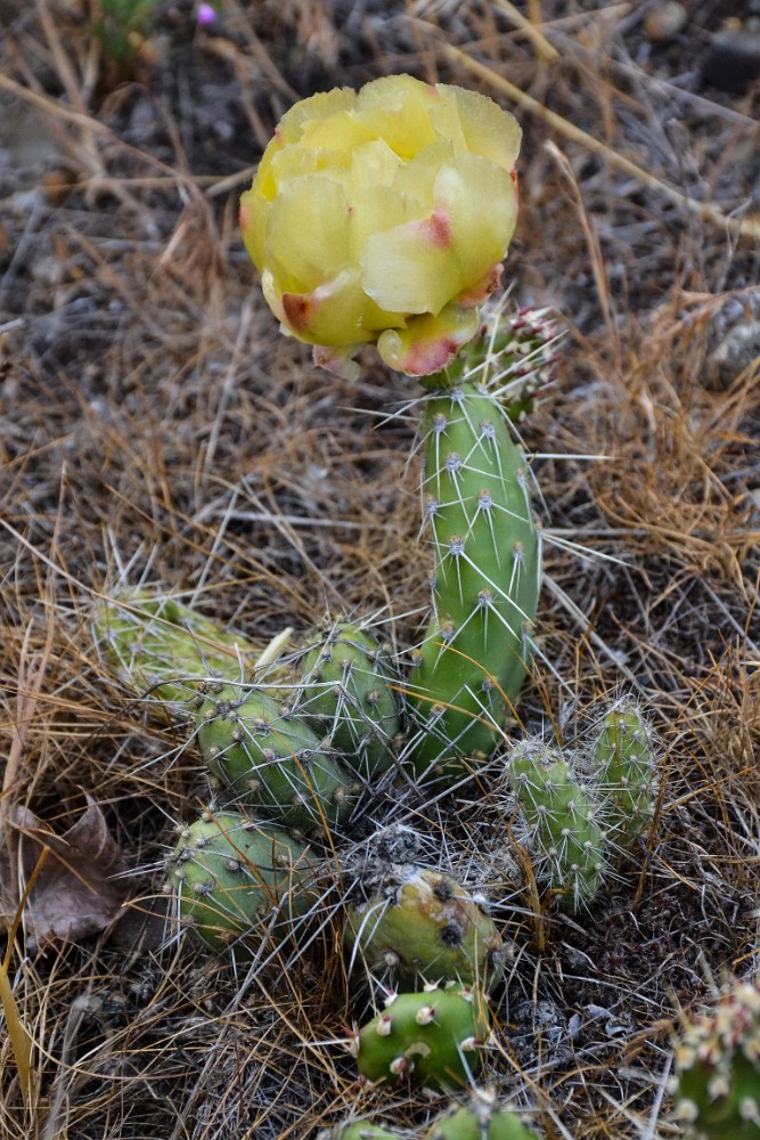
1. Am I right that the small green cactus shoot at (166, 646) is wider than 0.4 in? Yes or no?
yes
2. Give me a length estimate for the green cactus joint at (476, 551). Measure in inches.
3.4 in
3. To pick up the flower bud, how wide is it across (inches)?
1.8 in
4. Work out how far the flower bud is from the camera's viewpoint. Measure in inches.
11.0 in
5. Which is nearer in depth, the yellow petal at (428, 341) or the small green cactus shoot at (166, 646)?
the yellow petal
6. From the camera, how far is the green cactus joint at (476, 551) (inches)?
12.1 in
